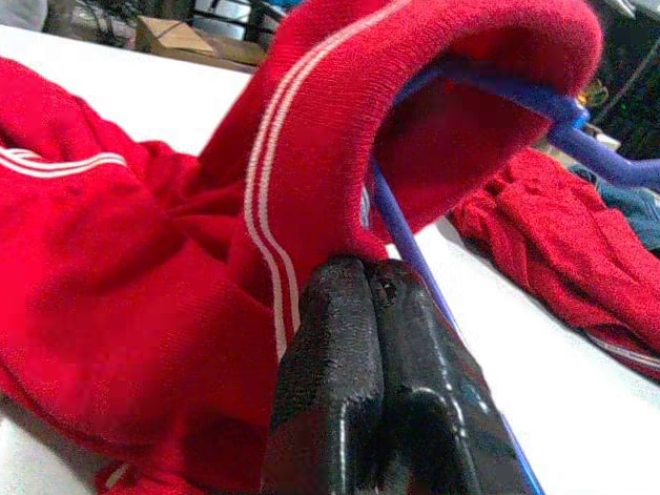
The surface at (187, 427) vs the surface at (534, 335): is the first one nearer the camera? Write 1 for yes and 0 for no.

1

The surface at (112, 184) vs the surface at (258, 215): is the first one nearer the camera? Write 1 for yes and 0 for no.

0

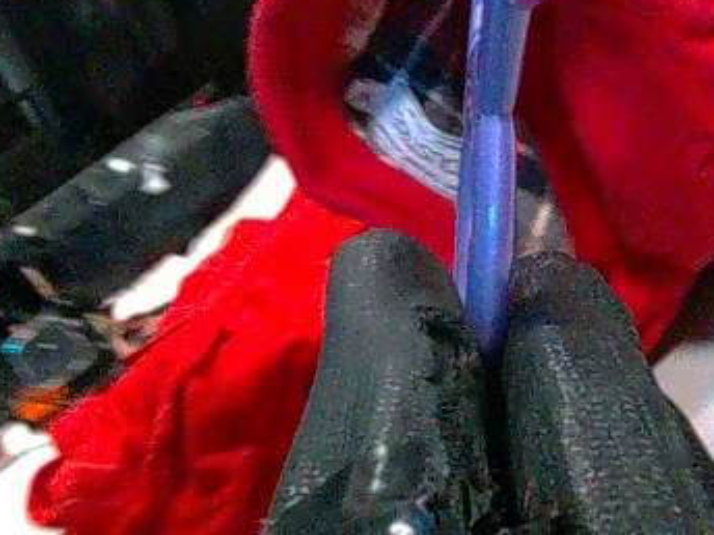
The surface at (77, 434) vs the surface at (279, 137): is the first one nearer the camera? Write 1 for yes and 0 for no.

0

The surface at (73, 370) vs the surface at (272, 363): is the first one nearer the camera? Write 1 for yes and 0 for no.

1

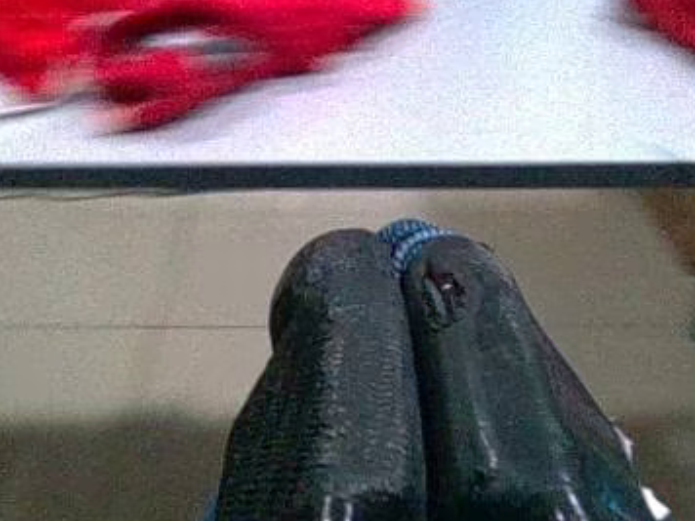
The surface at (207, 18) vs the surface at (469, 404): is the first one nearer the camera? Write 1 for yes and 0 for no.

0

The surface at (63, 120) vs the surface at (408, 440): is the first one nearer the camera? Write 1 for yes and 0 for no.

0

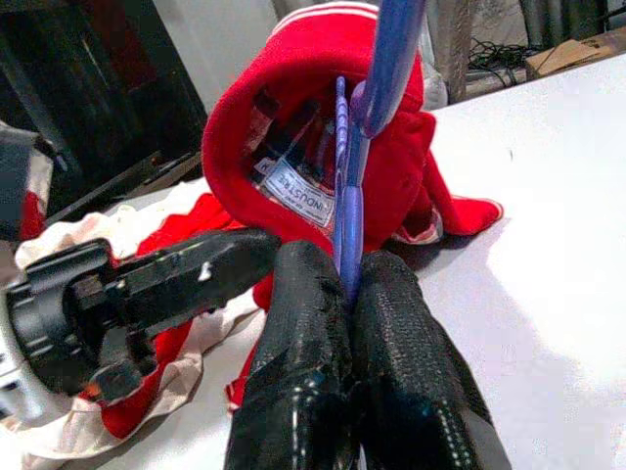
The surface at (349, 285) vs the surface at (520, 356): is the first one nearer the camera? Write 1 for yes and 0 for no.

1

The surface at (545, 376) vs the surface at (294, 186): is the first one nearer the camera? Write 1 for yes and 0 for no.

1

